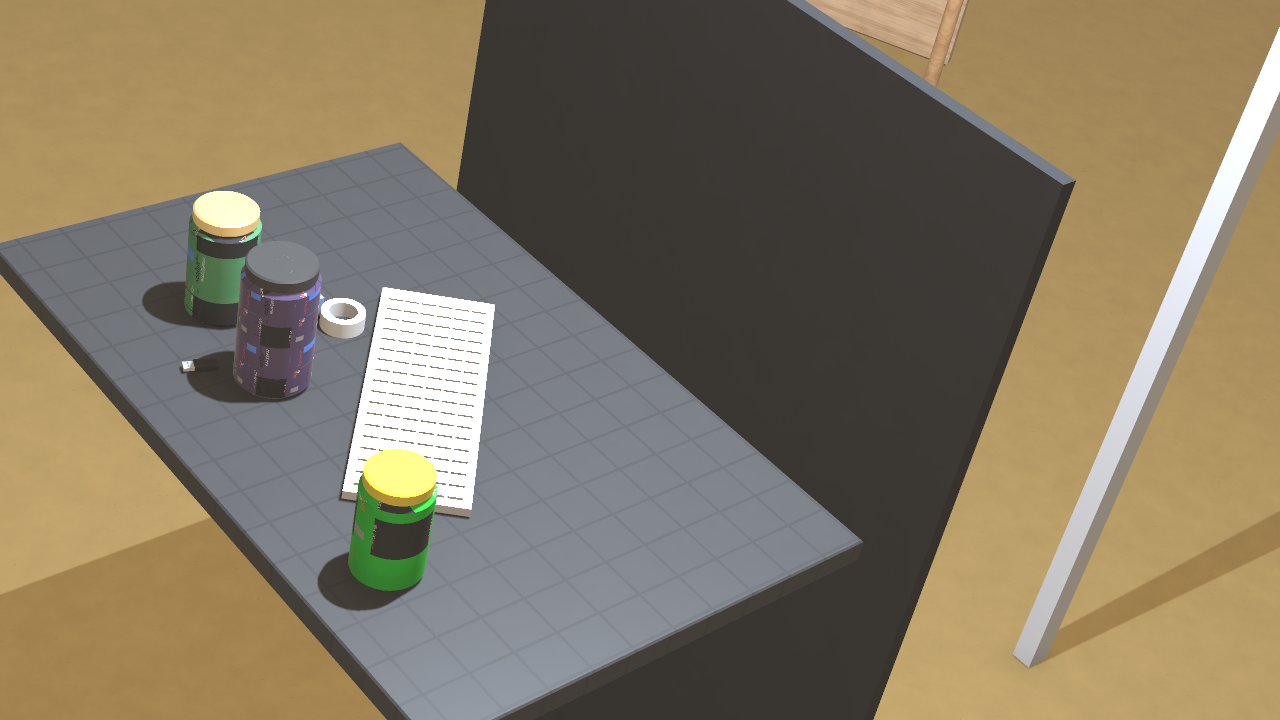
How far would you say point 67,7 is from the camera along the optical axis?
4367mm

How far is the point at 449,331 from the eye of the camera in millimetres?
2183

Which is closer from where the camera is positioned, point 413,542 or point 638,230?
point 413,542

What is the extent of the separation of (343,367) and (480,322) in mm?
173

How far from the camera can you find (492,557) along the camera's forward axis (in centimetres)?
192.4

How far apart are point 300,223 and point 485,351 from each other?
32.0 centimetres

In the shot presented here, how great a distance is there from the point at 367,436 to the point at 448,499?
0.12 metres

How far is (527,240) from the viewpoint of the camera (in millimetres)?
2559

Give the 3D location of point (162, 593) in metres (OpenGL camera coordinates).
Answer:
(-0.736, -0.360, -2.998)

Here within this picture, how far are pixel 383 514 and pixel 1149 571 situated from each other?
6.768 feet

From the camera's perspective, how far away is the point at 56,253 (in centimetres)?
218.5

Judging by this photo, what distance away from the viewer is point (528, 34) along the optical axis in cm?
243.5

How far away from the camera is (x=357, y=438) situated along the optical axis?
200.7 cm

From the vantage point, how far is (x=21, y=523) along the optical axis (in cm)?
306.1

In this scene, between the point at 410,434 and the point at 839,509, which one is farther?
the point at 839,509

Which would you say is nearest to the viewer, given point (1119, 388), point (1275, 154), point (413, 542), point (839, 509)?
point (413, 542)

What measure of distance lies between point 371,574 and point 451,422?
257 millimetres

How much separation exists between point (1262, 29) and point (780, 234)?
12.433 feet

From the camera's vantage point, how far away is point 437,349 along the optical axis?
7.046 ft

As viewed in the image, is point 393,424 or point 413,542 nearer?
point 413,542

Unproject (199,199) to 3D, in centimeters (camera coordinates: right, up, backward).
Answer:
(-47.2, 17.2, -208.4)

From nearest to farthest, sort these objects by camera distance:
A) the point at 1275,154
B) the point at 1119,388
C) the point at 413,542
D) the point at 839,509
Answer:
1. the point at 413,542
2. the point at 839,509
3. the point at 1119,388
4. the point at 1275,154

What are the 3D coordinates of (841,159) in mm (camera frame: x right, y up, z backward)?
(216, 215, -2081)
